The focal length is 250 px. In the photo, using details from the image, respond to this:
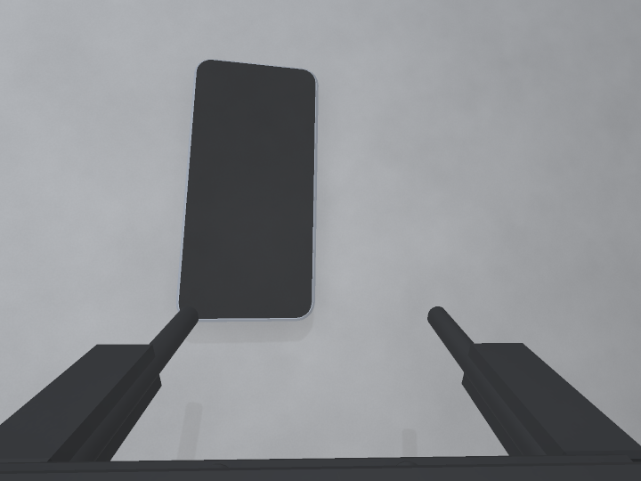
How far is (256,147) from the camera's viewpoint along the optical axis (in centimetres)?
14.6

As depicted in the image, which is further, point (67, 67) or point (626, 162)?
point (626, 162)

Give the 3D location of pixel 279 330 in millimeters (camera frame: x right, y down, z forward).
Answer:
(-24, 52, 144)

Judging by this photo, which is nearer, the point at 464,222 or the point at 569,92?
the point at 464,222

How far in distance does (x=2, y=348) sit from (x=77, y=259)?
55mm

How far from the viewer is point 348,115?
0.538 ft

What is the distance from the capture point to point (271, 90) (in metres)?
0.151

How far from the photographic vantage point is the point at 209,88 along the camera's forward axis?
0.481 feet

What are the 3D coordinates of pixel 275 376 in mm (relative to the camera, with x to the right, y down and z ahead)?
(-25, 77, 141)

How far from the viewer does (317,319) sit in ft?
0.482

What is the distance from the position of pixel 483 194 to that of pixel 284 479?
7.37 inches

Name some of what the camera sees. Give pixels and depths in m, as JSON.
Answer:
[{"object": "phone", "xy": [250, 194], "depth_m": 0.142}]

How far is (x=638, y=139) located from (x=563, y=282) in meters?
0.133

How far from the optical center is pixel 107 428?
6.4 cm

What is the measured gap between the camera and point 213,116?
0.145 meters

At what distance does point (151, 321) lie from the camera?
13.6 centimetres

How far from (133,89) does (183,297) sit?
128 millimetres

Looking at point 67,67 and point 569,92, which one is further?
point 569,92
